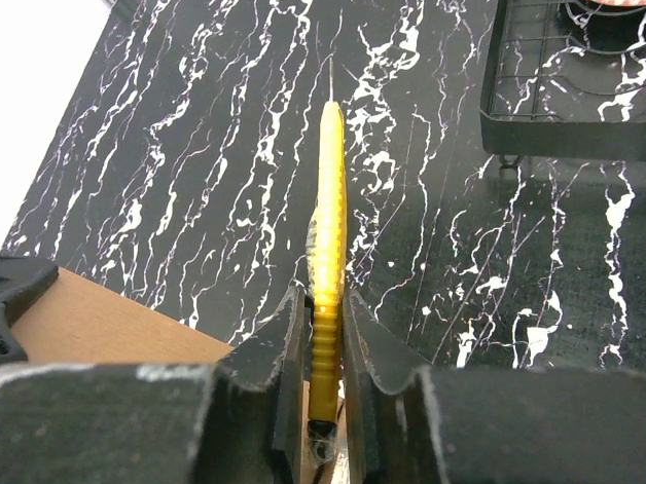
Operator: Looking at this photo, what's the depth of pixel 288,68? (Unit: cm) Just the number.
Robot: 46.2
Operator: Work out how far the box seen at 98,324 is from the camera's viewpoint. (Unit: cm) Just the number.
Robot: 17.0
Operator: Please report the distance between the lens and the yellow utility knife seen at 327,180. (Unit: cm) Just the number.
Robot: 13.9
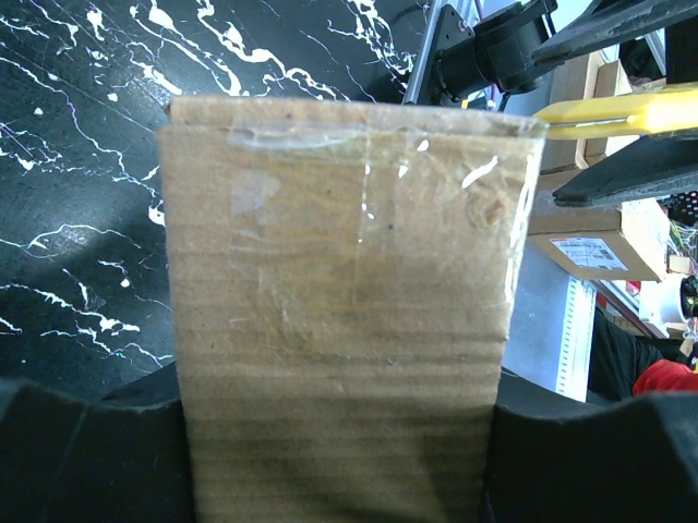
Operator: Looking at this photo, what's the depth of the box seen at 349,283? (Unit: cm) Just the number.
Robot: 6.2
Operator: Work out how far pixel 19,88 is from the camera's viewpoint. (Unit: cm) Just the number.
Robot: 27.5
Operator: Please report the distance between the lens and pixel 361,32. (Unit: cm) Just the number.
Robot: 47.3
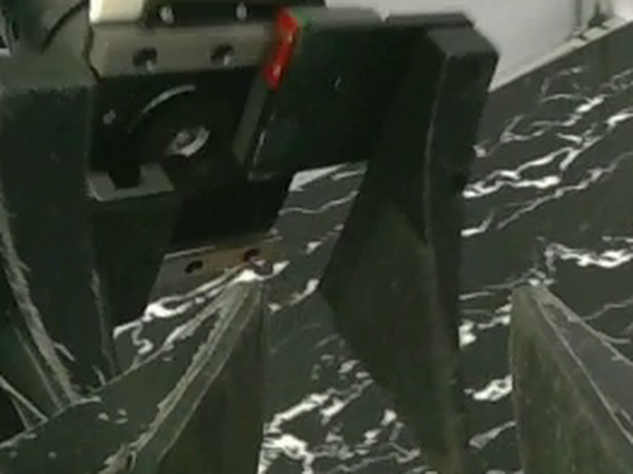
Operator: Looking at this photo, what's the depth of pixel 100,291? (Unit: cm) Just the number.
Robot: 21.4
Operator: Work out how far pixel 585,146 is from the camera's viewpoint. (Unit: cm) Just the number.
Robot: 83.7
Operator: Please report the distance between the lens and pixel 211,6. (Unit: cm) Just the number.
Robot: 22.6
